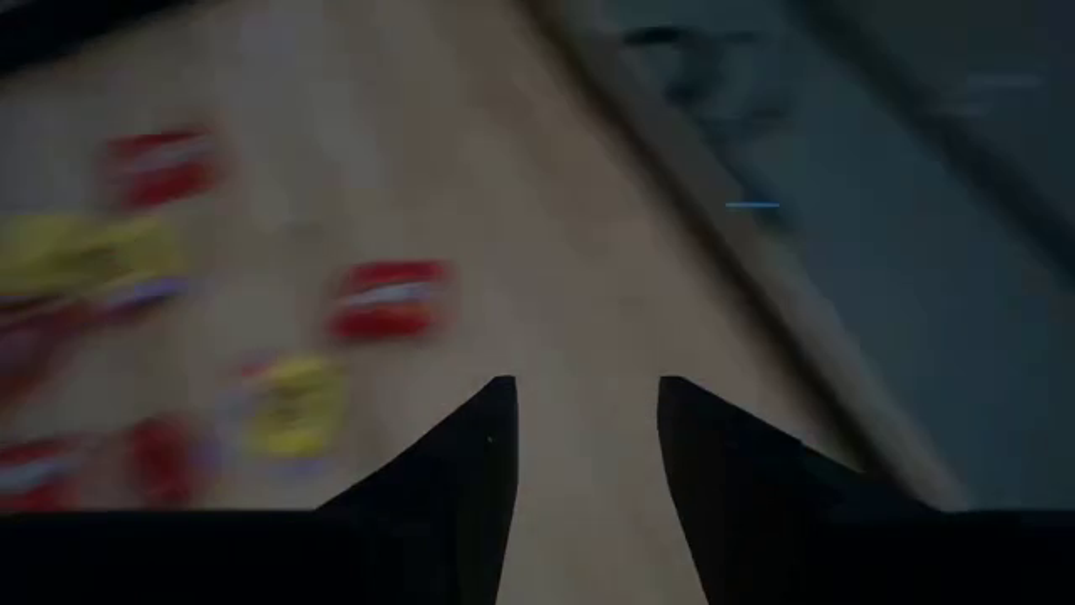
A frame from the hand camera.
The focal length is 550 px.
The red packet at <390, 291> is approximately 8.0 centimeters in width.
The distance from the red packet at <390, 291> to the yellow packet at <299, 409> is 10.2 centimeters.
